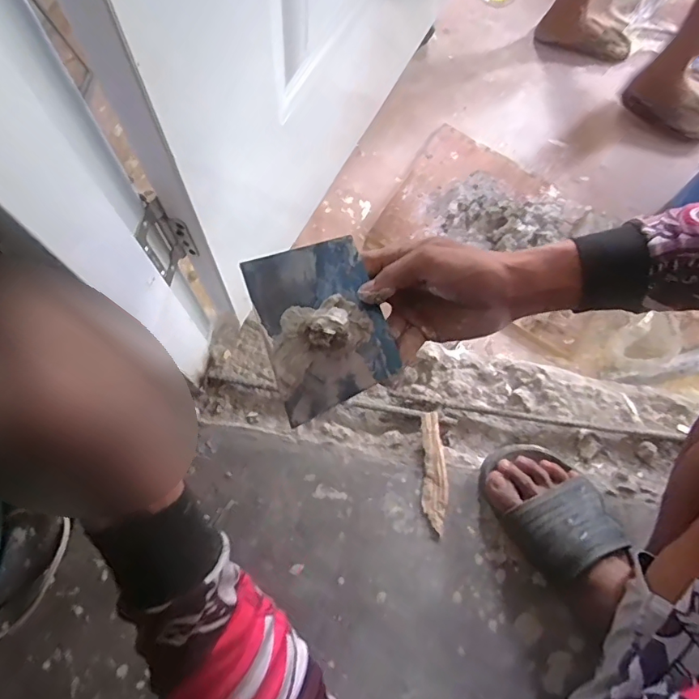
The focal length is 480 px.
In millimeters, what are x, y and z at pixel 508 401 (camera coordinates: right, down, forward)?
(216, 70, 678)

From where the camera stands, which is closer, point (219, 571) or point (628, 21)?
point (219, 571)

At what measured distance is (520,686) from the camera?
57.7 centimetres

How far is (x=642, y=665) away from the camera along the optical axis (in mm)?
328

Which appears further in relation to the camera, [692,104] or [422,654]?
[692,104]

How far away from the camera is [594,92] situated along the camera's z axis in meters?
1.173

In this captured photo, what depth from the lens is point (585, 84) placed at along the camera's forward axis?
1.189m

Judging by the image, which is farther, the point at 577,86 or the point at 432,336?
the point at 577,86

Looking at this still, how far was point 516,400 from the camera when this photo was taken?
2.225ft

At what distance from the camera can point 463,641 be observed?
0.591m

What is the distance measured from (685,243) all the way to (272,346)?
31.7cm

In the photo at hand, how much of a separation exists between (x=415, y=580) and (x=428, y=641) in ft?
0.213

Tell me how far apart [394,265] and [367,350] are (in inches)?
2.73

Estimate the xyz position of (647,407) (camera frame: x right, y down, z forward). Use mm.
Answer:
(419, 81, 711)

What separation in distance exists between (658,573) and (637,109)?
1.144 m

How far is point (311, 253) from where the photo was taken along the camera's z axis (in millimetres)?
402

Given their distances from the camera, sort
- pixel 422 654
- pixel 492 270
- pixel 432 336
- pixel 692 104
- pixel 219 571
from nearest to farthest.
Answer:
pixel 219 571 < pixel 492 270 < pixel 432 336 < pixel 422 654 < pixel 692 104

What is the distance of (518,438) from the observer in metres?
0.667

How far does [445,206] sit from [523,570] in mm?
712

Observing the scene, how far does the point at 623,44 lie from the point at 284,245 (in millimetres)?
1004

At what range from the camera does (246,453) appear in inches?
24.12

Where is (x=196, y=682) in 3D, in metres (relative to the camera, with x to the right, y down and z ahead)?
(-0.085, 0.182, 0.270)

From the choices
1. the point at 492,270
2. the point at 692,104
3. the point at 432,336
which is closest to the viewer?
the point at 492,270
